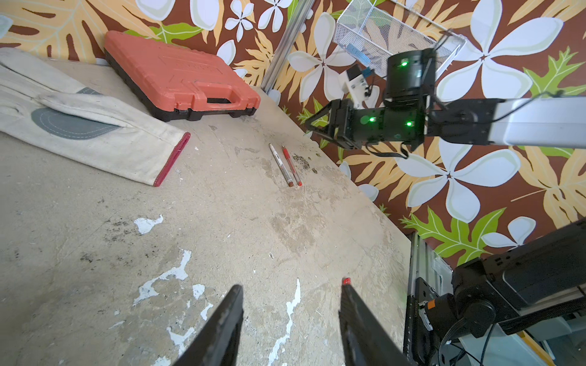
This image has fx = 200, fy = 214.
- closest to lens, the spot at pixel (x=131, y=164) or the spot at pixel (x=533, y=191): the spot at pixel (x=131, y=164)
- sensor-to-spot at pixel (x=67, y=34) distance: 35 centimeters
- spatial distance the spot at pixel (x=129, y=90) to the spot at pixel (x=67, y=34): 12 centimeters
